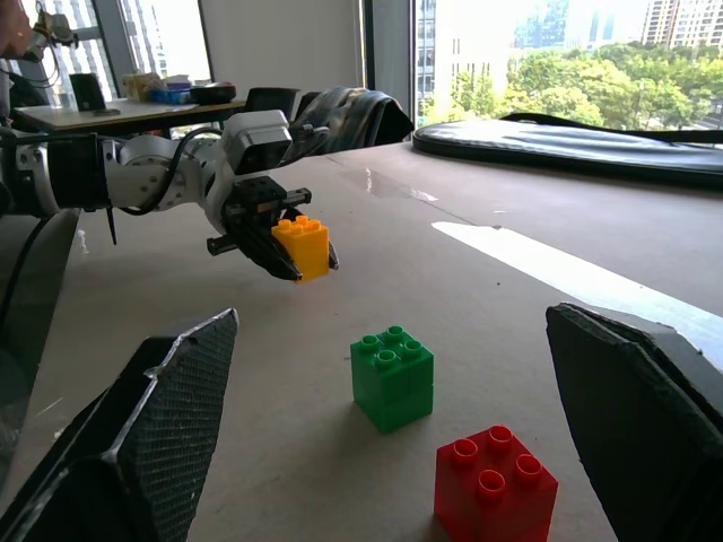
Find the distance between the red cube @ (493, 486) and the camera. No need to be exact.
Approximately 15 centimeters

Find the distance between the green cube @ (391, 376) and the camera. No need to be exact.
Approximately 21 centimeters

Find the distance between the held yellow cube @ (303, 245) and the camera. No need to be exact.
Approximately 35 centimeters

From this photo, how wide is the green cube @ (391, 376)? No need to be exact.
Approximately 4 centimeters

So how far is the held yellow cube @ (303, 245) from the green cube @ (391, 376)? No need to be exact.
Approximately 17 centimeters

